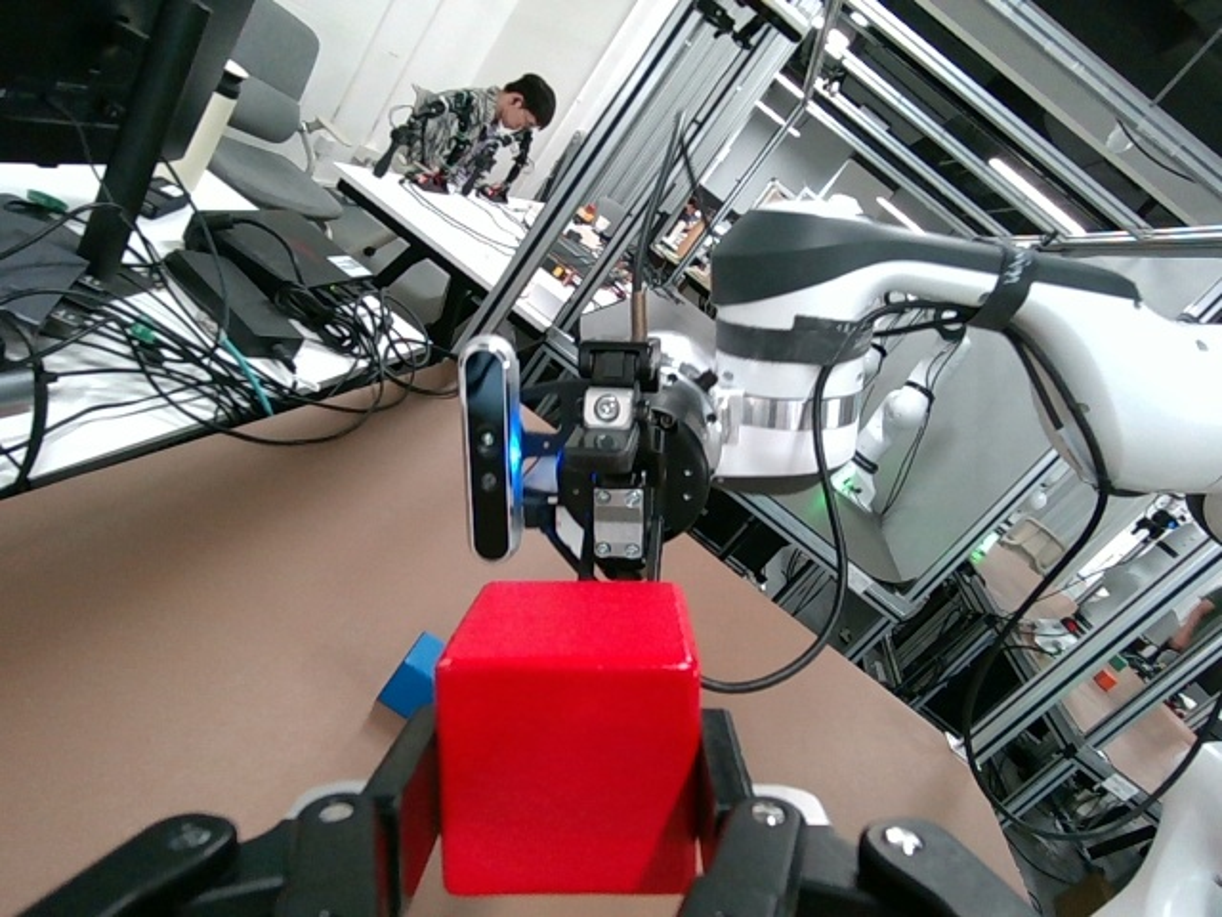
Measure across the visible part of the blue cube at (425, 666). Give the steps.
Actual size ≈ 6.8 cm
Edges: (395, 711), (443, 642)
Size in the image = √((443 - 395)² + (711 - 642)²) = 84 px
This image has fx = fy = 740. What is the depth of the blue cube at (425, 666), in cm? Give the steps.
Depth = focal length · actual size / size in the image = 740 · 6.8 / 84 = 59.9 cm
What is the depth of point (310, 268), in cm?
110.2
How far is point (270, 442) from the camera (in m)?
0.81
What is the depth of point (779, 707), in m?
1.06
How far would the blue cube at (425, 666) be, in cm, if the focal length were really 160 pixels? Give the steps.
Depth = focal length · actual size / size in the image = 160 · 6.8 / 84 = 13.0 cm
